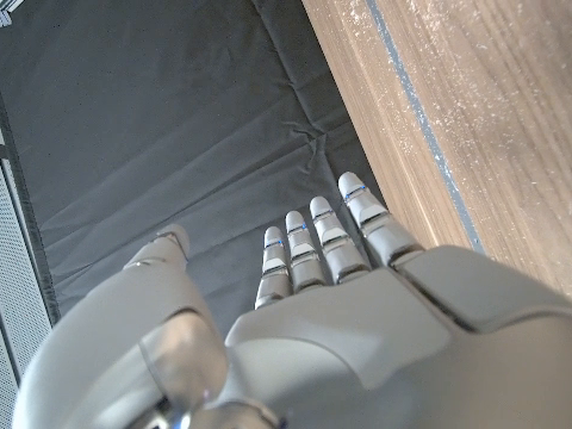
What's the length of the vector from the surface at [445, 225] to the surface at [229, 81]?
Best guess: 19.7 inches.
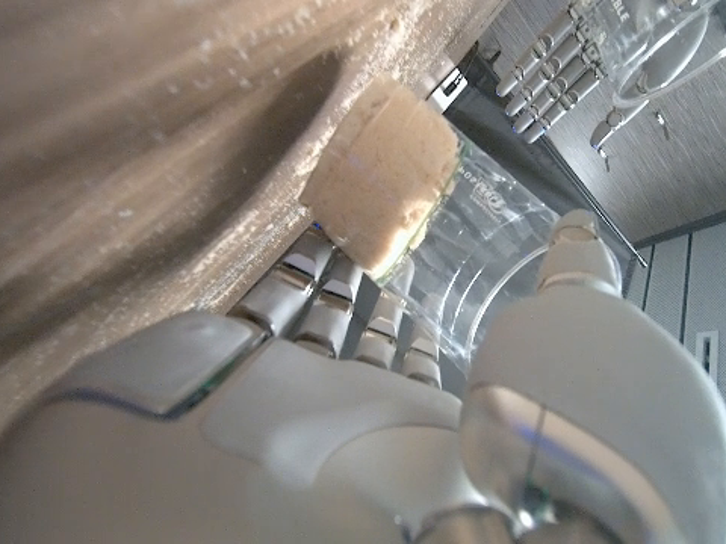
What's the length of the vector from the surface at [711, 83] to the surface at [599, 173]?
Best guess: 23.2 inches.
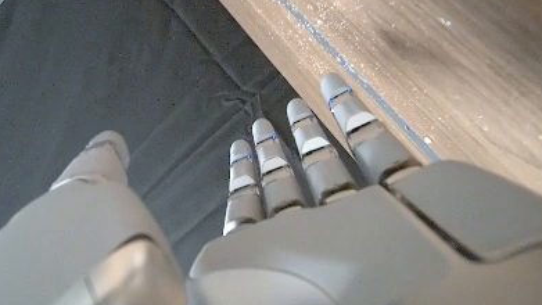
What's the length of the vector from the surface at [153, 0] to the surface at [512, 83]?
Best guess: 28.3 inches.
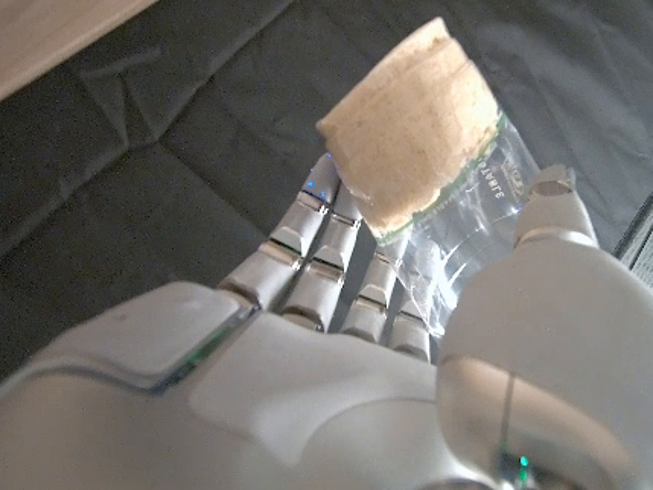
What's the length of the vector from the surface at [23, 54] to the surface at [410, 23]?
Best guess: 19.6 inches.
